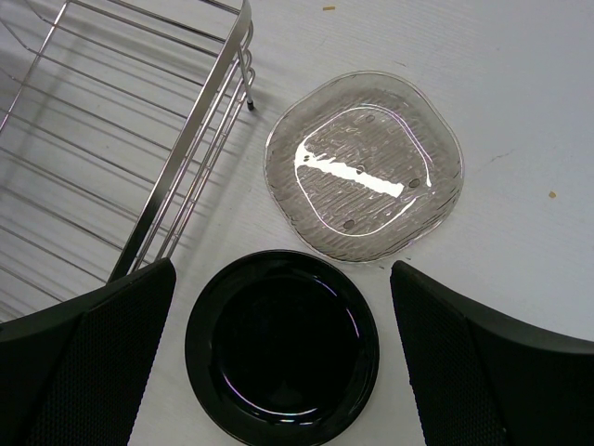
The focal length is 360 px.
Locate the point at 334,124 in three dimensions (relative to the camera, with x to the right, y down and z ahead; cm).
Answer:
(3.2, -8.9, 30.9)

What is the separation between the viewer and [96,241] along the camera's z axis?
0.326 meters

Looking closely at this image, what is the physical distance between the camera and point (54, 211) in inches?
13.16

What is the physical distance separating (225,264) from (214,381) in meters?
0.093

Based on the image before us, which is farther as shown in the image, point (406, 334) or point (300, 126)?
point (300, 126)

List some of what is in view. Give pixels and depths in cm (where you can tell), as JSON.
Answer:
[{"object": "black plate", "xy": [280, 346], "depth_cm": 28.4}, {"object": "worktop", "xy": [521, 94], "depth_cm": 29.3}, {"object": "clear plate", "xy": [364, 179]}]

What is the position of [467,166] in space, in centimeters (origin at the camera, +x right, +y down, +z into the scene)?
(13.7, -5.0, 29.2)

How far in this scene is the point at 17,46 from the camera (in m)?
0.358

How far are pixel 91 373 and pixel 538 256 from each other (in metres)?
0.304

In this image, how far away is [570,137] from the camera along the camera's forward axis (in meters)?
0.284

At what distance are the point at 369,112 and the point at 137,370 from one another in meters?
0.264

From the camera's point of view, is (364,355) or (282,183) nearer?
(364,355)

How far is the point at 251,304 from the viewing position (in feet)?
0.940

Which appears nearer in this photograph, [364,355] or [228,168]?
[364,355]

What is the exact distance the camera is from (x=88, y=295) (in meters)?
0.102

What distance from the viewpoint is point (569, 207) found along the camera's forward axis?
0.279 m

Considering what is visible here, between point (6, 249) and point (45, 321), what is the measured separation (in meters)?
0.331

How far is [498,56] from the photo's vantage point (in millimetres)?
298
